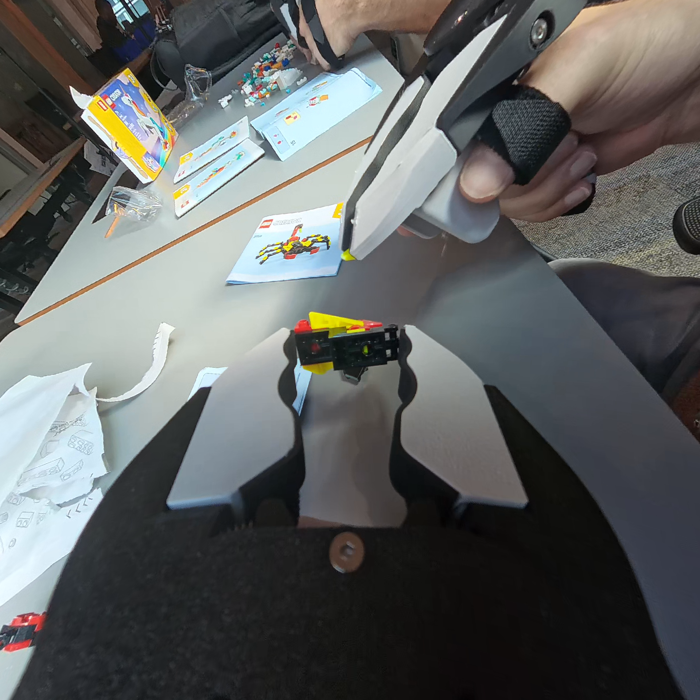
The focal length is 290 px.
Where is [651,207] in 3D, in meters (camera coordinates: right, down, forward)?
(0.980, -0.463, 0.955)

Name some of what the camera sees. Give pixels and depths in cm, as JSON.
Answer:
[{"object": "grey table", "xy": [227, 322], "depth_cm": 28.7}]

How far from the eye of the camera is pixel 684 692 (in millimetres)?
93

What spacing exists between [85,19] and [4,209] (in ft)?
14.35

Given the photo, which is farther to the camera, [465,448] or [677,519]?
[677,519]

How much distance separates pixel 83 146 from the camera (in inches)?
88.66

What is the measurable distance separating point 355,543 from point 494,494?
0.03m

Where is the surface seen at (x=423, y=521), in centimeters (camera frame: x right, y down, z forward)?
(1.4, 3.3, 5.7)

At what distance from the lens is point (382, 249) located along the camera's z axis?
0.25 m

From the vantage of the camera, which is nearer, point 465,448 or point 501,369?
point 465,448

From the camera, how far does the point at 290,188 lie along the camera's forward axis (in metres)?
0.38

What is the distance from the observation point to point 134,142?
60.5 cm

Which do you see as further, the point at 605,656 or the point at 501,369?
the point at 501,369

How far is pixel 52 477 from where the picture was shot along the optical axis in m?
0.23

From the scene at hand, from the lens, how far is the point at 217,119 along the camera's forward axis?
0.70 m

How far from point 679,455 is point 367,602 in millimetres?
153

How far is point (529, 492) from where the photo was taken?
0.06m

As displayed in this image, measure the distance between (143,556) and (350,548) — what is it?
0.04 metres
